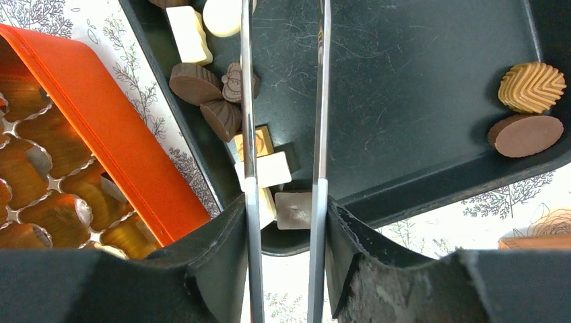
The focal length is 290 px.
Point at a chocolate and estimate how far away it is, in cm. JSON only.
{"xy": [522, 134], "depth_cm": 17.3}
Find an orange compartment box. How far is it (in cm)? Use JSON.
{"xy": [86, 141], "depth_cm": 16.5}
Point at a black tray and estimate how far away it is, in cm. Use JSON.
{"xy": [425, 53], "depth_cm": 18.5}
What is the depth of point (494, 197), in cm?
20.1
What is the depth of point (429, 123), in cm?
19.5
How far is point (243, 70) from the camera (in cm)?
12.4
